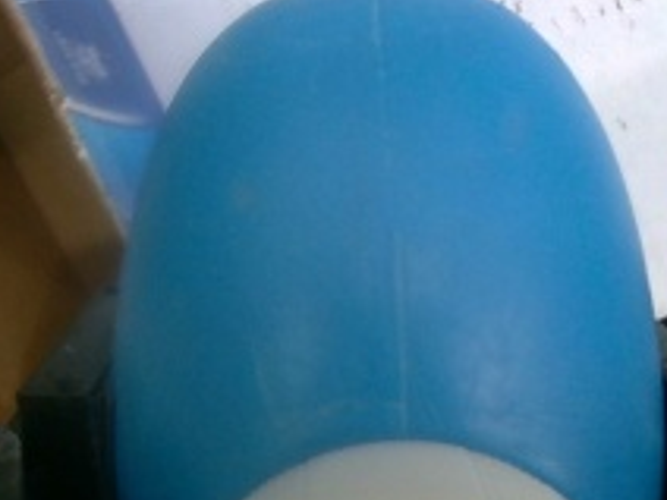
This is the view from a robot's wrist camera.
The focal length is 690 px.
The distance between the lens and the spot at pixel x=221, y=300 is 0.069 m.
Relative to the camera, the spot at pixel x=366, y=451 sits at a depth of 0.062 m.
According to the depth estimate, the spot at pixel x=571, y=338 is 0.071 m from the camera.
